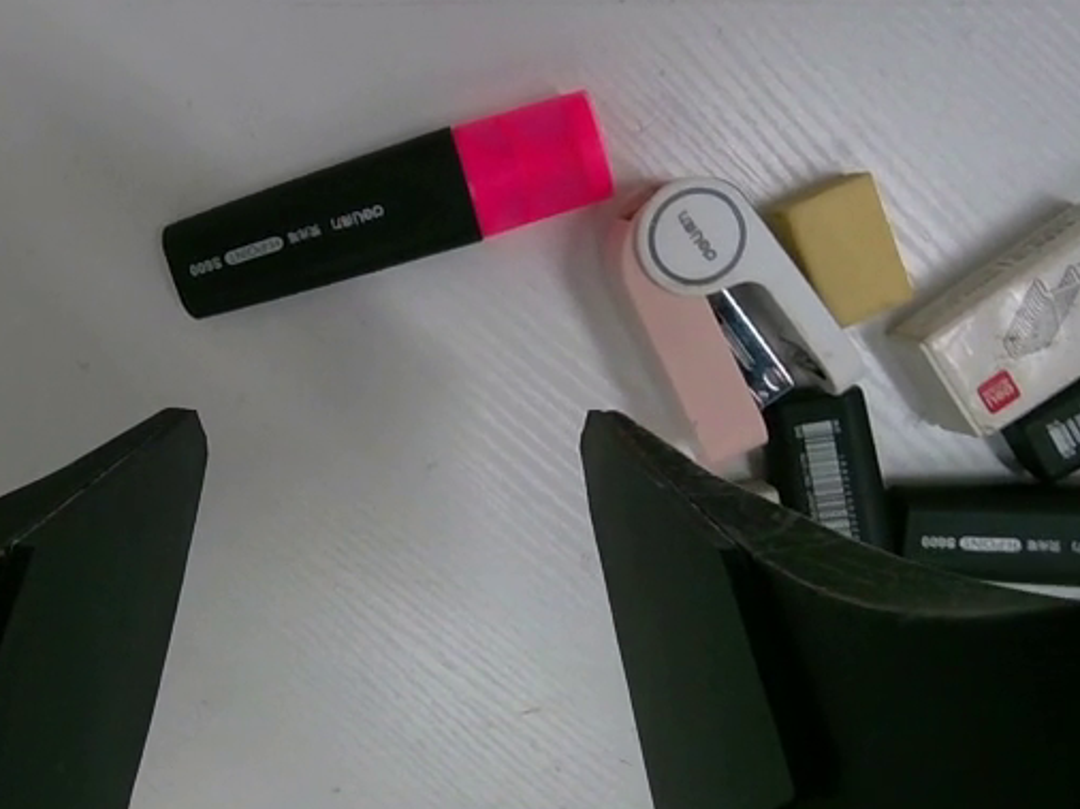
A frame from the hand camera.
How far does the camera sit from the pink cap located at <532, 159>?
Roughly 18.6 cm
The pink cap located at <532, 159> is how far from the tan block located at <831, 227>?
Roughly 7.1 cm
What is the depth value of the tan block?
Roughly 19.1 cm
I'd like to know the width of the pink cap located at <532, 159>.
Roughly 3.2 cm
